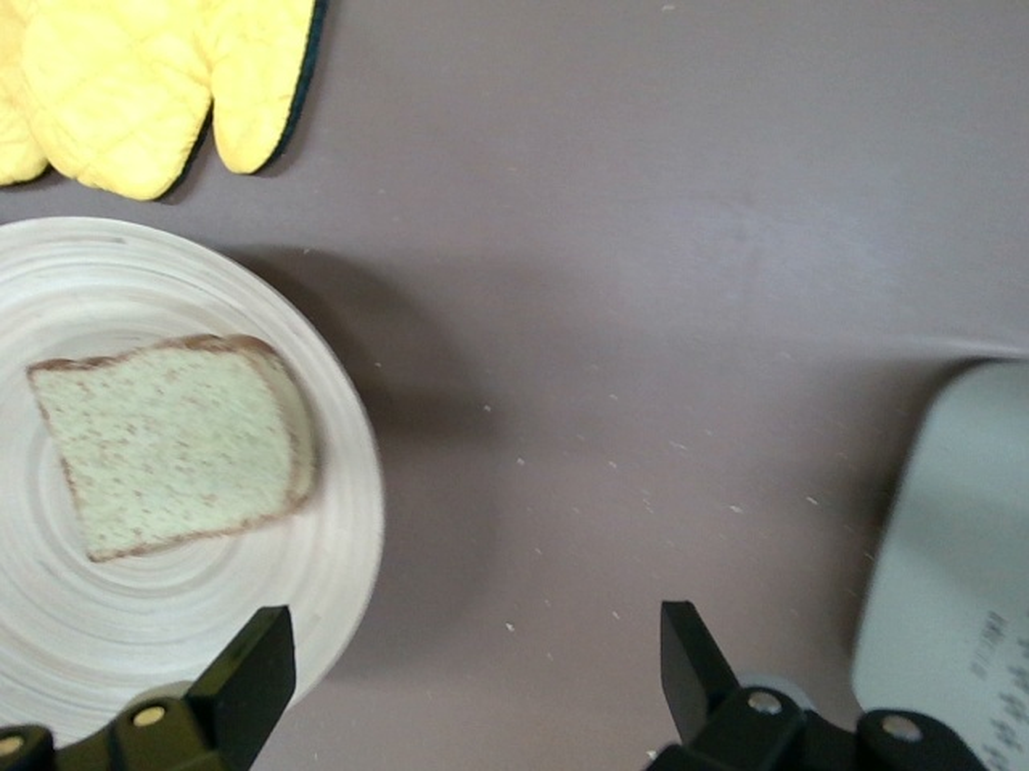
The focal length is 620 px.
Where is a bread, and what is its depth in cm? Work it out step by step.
Location: (171, 465)
Endpoints: (61, 465), (307, 409)
Size in the image = √((307 − 61)² + (465 − 409)²) = 252 px
Physical size ≈ 14.3 cm
Depth = focal length × physical size / size in the image = 620 × 14.3 / 252 = 35.2 cm
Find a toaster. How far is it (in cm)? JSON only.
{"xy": [955, 562], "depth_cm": 31.4}
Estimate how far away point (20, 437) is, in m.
0.40
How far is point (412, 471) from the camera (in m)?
0.42
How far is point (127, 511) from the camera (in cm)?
36.7
